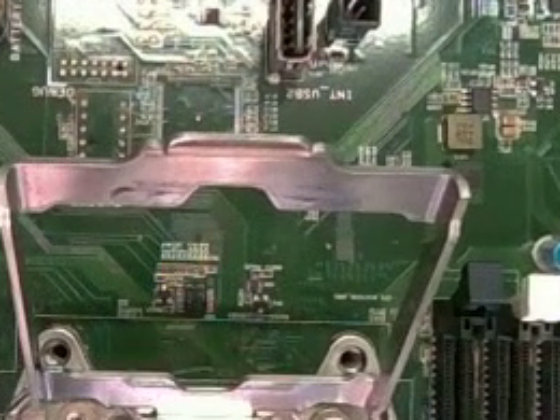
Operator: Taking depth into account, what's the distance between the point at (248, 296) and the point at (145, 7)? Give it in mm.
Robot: 59
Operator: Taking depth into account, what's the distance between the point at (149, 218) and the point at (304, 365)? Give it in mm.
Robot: 41
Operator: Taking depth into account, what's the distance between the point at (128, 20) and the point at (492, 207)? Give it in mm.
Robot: 79
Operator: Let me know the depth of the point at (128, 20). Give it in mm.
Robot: 165
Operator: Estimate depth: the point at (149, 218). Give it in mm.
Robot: 162
